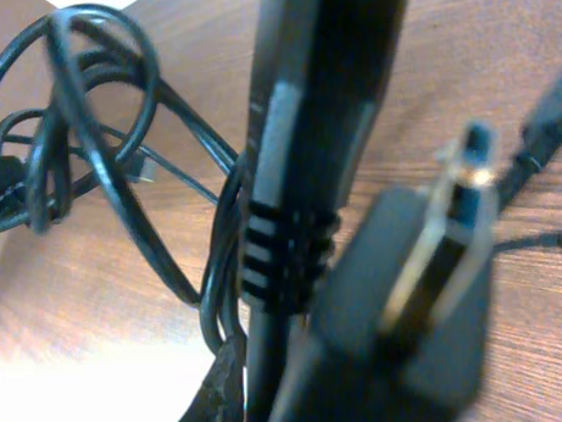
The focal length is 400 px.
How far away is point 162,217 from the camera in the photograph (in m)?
0.458

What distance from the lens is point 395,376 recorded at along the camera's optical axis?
1.57 inches

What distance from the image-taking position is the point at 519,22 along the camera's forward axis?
26.4cm

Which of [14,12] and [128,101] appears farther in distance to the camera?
[14,12]

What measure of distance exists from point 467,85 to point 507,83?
0.025 m

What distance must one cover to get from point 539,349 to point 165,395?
30.3 centimetres

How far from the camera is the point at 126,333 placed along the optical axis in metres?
0.431

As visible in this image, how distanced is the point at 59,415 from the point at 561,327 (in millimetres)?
518

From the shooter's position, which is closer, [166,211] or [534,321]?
[534,321]

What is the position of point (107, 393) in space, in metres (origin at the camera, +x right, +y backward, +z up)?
(-0.185, -0.416, -0.195)

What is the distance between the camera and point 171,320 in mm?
391

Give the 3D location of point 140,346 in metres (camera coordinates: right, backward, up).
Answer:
(-0.146, -0.407, -0.141)

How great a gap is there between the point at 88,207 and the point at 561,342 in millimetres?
594

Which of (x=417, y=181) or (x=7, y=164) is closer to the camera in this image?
(x=7, y=164)

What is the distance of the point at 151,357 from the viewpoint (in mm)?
389

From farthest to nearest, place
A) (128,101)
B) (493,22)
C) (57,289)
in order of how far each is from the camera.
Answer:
(128,101)
(57,289)
(493,22)

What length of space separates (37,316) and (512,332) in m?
0.629

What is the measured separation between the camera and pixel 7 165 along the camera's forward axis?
0.546ft

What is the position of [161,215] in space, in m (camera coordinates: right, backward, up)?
(-0.140, -0.462, -0.005)

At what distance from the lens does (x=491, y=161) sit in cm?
24.2

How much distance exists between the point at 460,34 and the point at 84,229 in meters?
0.538

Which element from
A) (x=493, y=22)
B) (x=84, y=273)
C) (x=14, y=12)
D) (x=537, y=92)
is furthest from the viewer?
(x=14, y=12)

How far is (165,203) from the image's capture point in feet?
1.532
